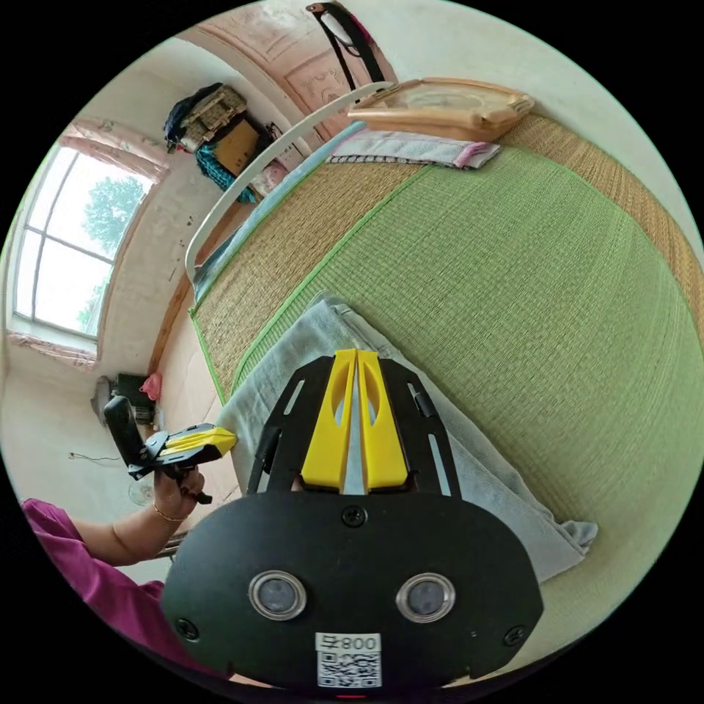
Straight-line distance, point column 245, row 354 to the pants at column 507, row 499: 18.8 in.
Between point column 181, row 306 and point column 488, row 470, the distance is 136.6 in.
In camera coordinates, point column 181, row 306 has a depth of 89.5 in.
In camera coordinates, point column 488, row 470 has a depth of 7.1 in.
In the depth comparison of the pants at column 507, row 499 and point column 465, row 216, the closer one is the pants at column 507, row 499.
The distance from the camera to point column 439, row 257 is 10.3 in.
In this image, the depth of point column 238, row 237 is roughly 20.0 in.
From point column 238, row 237 to point column 439, row 257 it is 22.9 in.
